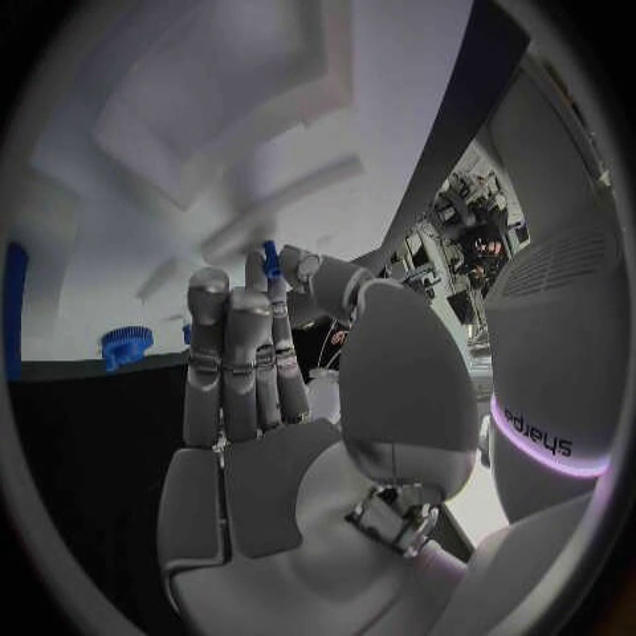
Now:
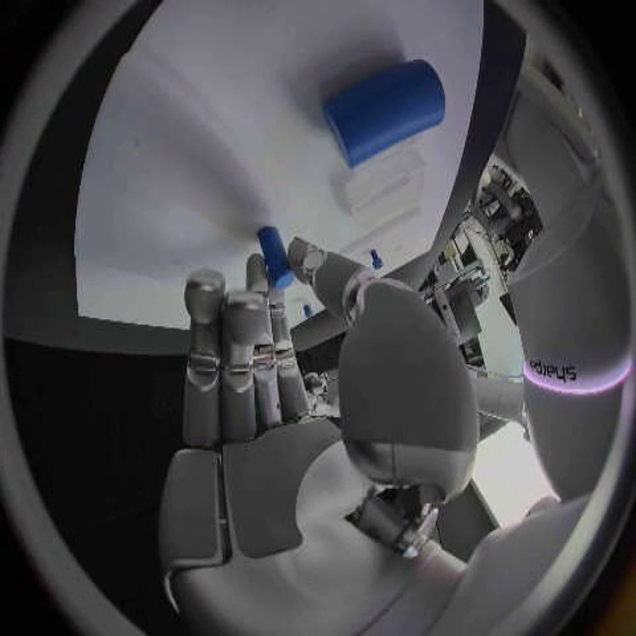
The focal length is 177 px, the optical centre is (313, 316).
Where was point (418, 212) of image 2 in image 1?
[358, 172]
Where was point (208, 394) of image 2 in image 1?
on the gripper
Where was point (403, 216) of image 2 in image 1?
[324, 173]
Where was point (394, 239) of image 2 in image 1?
[312, 222]
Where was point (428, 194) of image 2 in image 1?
[382, 131]
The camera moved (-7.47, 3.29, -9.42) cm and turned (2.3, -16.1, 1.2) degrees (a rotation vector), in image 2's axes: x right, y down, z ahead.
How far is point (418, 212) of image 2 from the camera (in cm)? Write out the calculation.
Match in image 1: (358, 172)
Lens distortion: too large to triangulate
Estimated depth ~ 17.9 cm
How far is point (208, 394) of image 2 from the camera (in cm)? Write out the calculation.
Match in image 1: it moves with the camera, so can't triangulate
Estimated depth ~ 7.2 cm
